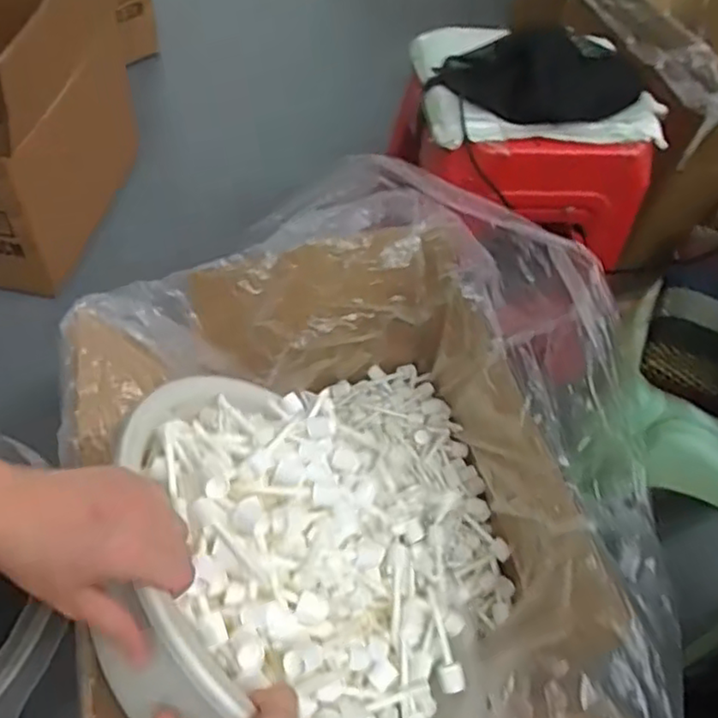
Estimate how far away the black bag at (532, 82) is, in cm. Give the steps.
Endpoints: (425, 83), (643, 85)
Physical size ≈ 27.3 cm
Apparent size = √((643 - 425)² + (85 - 83)²) = 218 px
Focal length ≈ 660 px
Depth = focal length × physical size / apparent size = 660 × 27.3 / 218 = 82.7 cm
